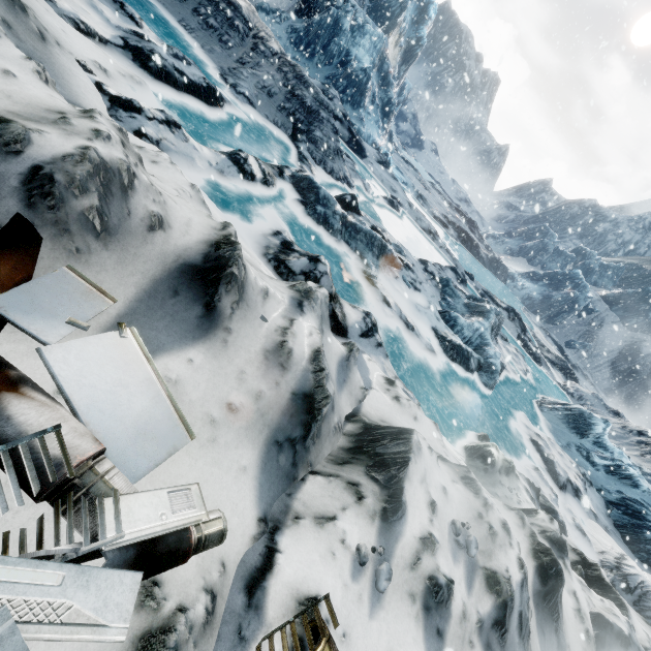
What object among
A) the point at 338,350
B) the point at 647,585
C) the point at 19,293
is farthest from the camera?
the point at 647,585

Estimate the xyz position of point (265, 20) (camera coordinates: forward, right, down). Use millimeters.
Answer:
(20581, -3728, -18879)

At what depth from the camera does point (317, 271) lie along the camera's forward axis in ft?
18.5

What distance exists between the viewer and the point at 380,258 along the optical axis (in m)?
9.65

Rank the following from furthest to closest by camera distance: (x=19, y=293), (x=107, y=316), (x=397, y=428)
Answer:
(x=397, y=428) > (x=107, y=316) > (x=19, y=293)

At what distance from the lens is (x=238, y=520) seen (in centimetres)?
208

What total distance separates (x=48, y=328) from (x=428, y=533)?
9.52ft

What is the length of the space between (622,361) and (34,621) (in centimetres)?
4593

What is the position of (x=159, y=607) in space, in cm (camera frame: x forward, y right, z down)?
(148, -75, 127)

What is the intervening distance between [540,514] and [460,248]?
25399 mm

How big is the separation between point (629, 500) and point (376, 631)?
41.9 feet

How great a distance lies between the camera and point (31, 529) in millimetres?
1414

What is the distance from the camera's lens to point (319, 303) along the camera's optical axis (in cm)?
404

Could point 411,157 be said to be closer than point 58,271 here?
No

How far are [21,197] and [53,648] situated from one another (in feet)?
7.63

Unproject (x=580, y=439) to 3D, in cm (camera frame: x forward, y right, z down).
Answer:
(1177, 910, 408)

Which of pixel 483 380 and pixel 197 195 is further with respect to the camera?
pixel 483 380

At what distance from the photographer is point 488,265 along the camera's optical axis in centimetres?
3206

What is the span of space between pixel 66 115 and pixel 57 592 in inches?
120

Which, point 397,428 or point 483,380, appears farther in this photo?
point 483,380

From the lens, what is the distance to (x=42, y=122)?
232cm

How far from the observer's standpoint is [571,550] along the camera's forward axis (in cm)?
606

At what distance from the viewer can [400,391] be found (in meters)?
5.20
